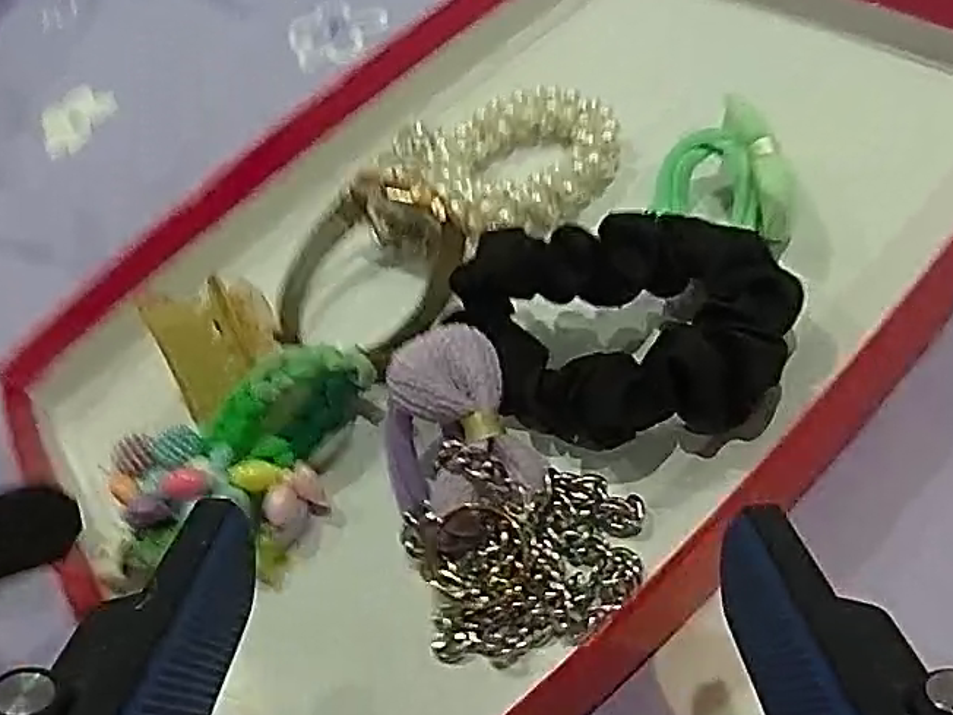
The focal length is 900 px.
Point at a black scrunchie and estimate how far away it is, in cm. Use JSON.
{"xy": [708, 370], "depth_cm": 18.4}
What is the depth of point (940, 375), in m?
0.182
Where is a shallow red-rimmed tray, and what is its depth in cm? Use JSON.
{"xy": [927, 113], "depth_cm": 23.4}
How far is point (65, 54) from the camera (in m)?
0.450
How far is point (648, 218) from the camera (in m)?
0.210
